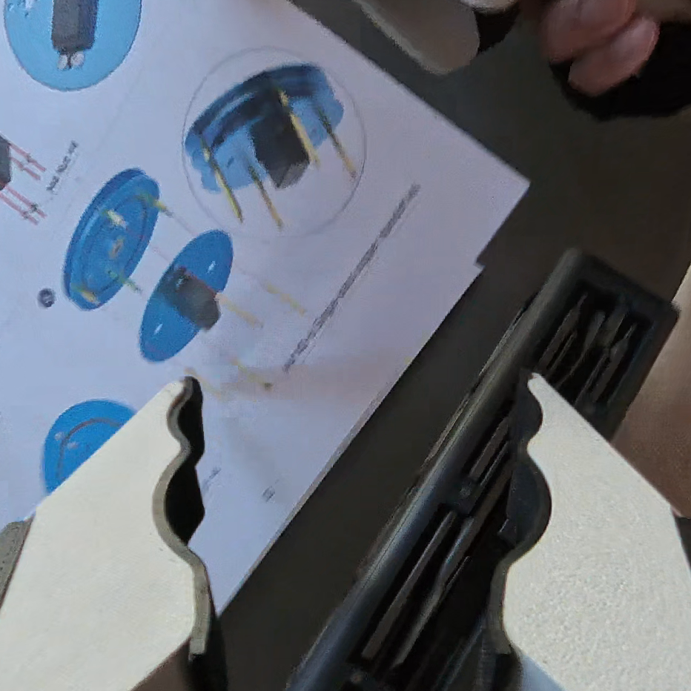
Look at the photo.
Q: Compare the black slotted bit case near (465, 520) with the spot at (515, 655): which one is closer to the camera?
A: The spot at (515, 655).
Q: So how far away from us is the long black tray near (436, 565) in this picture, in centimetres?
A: 14.9 centimetres.
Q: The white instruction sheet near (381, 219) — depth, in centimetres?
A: 15.8 centimetres.
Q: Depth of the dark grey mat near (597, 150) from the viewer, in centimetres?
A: 24.0 centimetres.
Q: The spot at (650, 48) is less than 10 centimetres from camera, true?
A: No.
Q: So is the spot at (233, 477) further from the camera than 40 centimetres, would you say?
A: No.
